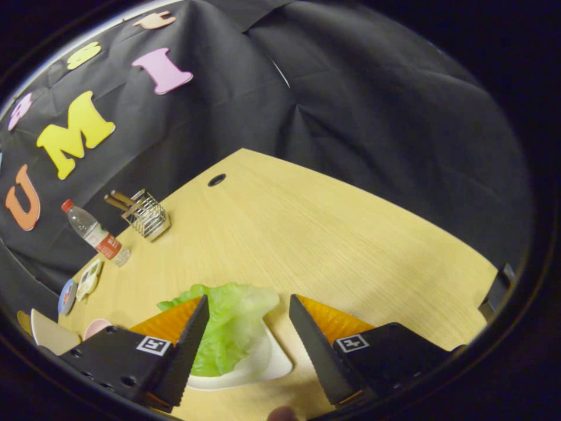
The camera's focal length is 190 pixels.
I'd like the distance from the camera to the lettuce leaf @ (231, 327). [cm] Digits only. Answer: 13.6
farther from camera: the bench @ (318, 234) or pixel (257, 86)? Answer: pixel (257, 86)
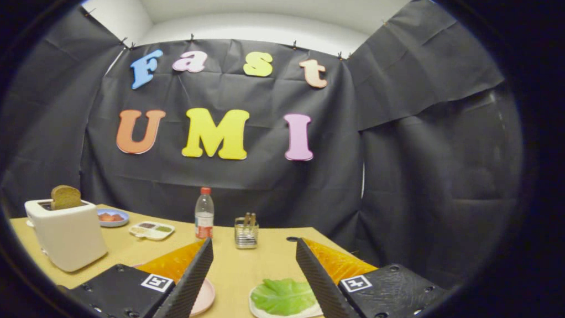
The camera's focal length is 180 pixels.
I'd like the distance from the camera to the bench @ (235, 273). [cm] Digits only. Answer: 34.0
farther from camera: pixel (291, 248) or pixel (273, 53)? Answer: pixel (273, 53)
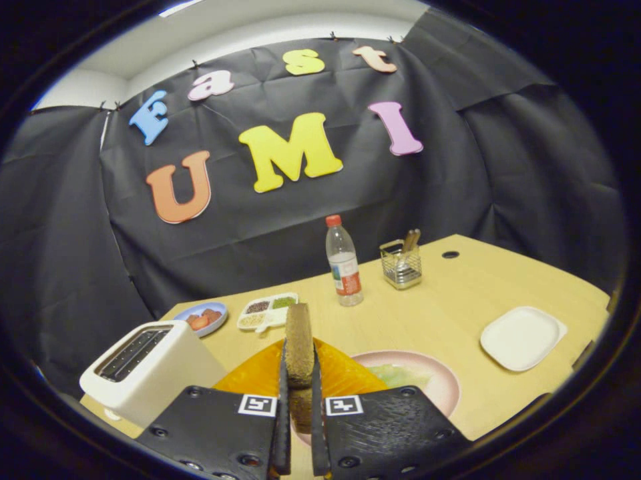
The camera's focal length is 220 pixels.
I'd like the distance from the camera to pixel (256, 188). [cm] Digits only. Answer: 77.3
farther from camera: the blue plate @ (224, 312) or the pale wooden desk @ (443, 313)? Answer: blue plate
